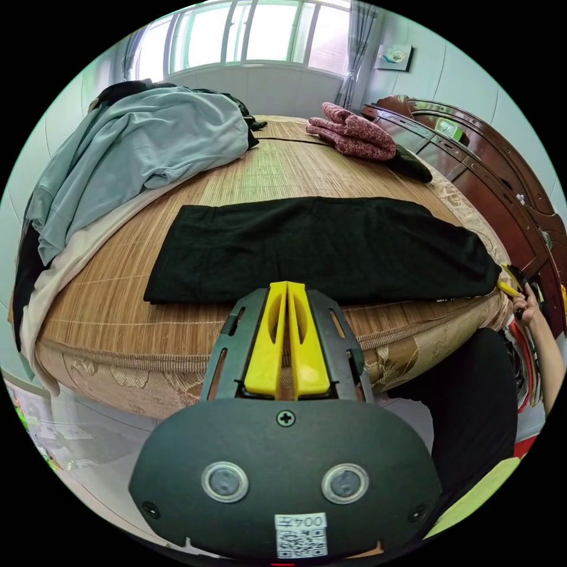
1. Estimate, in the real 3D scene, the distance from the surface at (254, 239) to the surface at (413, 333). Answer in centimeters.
27.6cm
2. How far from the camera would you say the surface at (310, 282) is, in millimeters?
209mm
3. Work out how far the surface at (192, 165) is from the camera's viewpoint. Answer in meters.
0.321m
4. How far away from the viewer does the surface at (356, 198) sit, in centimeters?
35.0cm
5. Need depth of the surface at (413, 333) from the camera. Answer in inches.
7.8in
